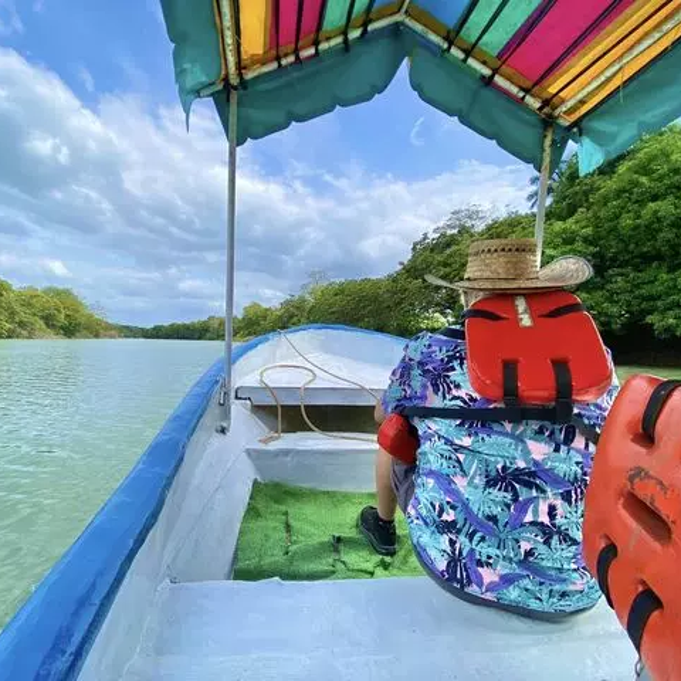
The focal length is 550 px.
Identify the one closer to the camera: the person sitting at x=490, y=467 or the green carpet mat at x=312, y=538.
The person sitting.

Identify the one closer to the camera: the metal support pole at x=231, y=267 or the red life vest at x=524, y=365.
The red life vest.

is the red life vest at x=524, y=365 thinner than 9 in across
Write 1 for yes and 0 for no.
0

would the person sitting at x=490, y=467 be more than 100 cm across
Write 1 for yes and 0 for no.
0

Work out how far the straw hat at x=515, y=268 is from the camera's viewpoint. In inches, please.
56.4 in.

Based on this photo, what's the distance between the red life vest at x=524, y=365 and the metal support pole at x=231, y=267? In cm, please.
136.9 cm.

